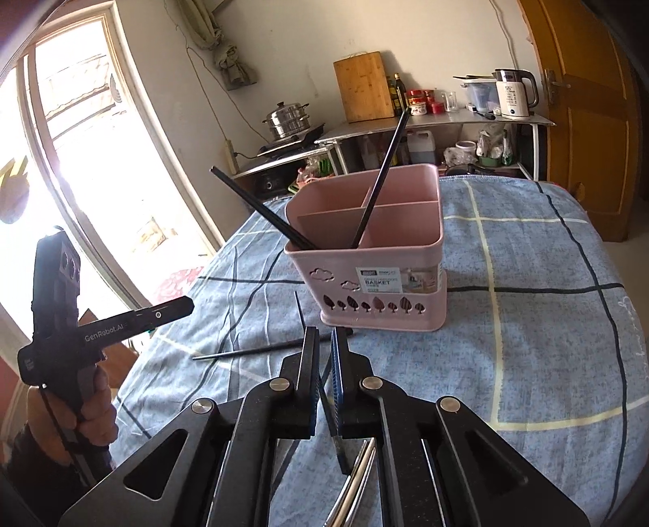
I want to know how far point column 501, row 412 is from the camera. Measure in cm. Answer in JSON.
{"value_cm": 14.4}

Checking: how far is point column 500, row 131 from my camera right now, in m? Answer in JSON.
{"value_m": 0.949}

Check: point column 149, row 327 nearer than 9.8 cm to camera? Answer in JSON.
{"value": false}

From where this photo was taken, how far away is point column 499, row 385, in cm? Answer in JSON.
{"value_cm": 16.2}

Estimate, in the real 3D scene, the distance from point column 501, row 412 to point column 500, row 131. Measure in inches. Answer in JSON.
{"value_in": 57.7}

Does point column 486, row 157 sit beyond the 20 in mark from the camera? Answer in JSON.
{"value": true}

